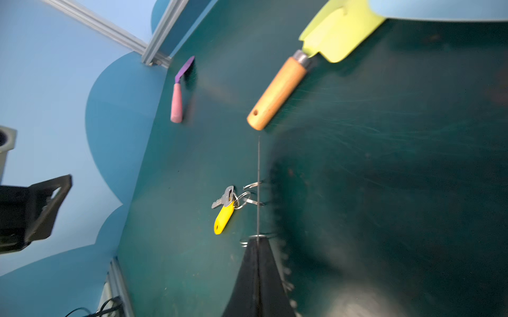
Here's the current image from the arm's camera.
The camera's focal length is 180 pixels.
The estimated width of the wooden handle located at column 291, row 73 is 23 mm.
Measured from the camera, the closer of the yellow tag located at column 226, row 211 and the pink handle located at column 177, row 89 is the yellow tag.
